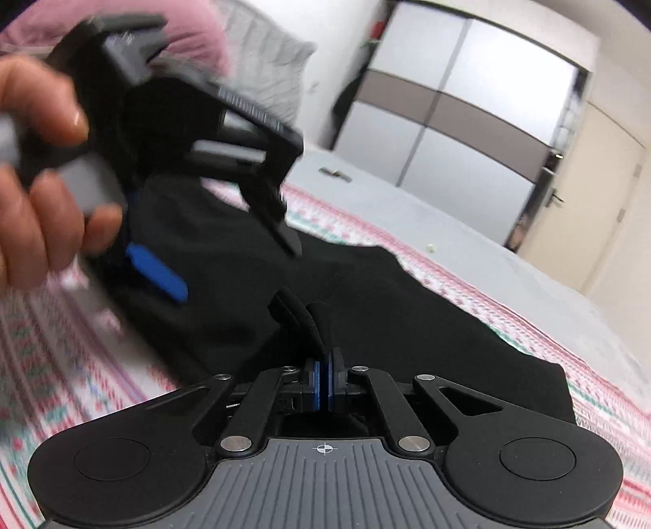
Question: Guess how far the wardrobe at (460, 110) is from the lens. Reply in plain English.
Answer: The camera is 159.5 cm from the wardrobe at (460, 110).

Question: How far back from the lens is the point at (335, 224)? Reply in plain English.
Answer: 48.5 cm from the camera.

Question: Is the point at (343, 251) at less than 57 cm from the camera? Return a boolean.
Answer: True

